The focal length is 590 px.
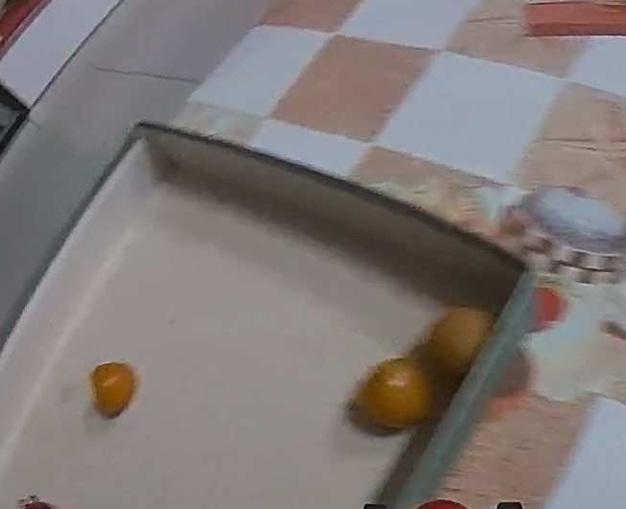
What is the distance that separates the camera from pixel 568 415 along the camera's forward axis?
6.79 inches

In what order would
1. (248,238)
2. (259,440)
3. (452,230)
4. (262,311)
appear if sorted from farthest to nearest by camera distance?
(248,238), (262,311), (259,440), (452,230)

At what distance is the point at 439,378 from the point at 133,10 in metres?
1.836

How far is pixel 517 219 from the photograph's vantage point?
215 mm

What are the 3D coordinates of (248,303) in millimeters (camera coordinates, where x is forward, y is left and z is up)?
(242, 27, -19)

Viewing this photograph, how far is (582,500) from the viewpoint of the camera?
0.157 m

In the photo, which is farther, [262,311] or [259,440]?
[262,311]

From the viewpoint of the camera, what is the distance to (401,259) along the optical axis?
0.222m

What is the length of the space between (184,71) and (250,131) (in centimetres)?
120.7

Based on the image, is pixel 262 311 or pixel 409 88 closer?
pixel 262 311

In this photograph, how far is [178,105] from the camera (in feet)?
4.388

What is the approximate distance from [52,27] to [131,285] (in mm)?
1584

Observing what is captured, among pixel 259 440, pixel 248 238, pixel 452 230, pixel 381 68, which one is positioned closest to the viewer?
pixel 452 230

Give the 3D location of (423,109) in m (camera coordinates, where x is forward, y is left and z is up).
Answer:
(0.262, -0.047, 0.067)

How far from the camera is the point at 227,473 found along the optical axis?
0.209 m

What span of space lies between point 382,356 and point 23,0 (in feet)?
5.739

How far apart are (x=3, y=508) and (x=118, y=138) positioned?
1240 mm

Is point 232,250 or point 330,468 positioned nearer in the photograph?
point 330,468

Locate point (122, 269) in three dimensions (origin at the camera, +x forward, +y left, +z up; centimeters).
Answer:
(28.9, 9.7, -0.4)

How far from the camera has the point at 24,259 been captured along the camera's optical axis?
1.333 metres

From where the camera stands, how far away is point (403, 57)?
0.935 feet

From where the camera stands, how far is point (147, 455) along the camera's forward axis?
0.227 meters
